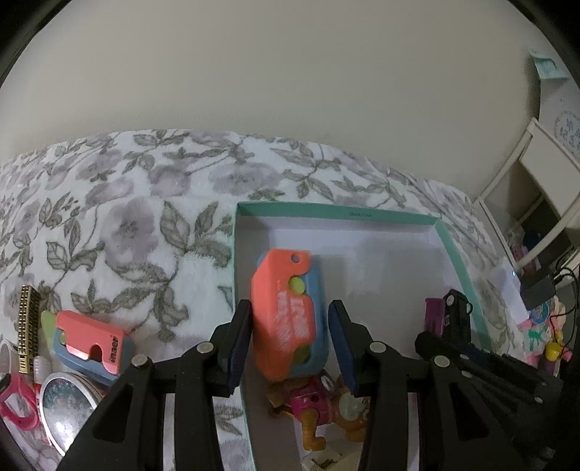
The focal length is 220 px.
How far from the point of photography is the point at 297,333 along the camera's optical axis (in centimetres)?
10.1

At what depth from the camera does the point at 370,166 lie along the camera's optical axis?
1.000 feet

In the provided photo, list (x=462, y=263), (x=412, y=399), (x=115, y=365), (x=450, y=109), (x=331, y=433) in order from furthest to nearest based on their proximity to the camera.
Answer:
(x=450, y=109), (x=462, y=263), (x=412, y=399), (x=331, y=433), (x=115, y=365)

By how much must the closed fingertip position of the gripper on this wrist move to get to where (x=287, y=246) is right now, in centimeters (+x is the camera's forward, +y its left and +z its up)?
(5.7, 0.1, 3.7)

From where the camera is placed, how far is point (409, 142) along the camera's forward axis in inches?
12.36

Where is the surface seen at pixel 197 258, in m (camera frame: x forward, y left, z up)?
(0.166, 0.073, -0.007)

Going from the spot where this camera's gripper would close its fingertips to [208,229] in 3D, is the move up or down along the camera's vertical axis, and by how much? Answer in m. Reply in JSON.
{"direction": "up", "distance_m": 0.051}

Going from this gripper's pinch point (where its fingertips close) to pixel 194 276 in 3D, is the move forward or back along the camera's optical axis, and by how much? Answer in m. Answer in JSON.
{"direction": "forward", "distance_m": 0.027}

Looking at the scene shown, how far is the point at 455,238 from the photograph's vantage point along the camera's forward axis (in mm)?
264

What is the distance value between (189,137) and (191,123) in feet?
0.15

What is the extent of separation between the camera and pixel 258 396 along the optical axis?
0.12m

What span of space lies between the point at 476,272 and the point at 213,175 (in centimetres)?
37.1

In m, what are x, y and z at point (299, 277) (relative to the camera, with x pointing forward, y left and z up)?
(0.108, -0.005, -0.014)

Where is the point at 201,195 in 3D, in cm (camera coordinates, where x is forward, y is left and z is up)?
(20.4, 8.6, 5.3)

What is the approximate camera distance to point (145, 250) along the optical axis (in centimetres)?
15.8

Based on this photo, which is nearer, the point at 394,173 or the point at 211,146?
the point at 211,146

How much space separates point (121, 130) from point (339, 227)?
38.4 cm

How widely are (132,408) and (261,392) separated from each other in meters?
0.09

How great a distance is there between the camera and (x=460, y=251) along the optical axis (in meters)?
0.25

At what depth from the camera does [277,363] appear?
0.10m

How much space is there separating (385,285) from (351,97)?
26.6 cm

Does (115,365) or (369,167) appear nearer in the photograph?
(115,365)

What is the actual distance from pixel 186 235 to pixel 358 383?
16.7 centimetres

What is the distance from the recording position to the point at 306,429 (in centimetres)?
8.9

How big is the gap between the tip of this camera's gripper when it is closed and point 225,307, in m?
0.05

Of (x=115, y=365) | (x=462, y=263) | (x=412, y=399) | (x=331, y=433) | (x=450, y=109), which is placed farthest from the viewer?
(x=450, y=109)
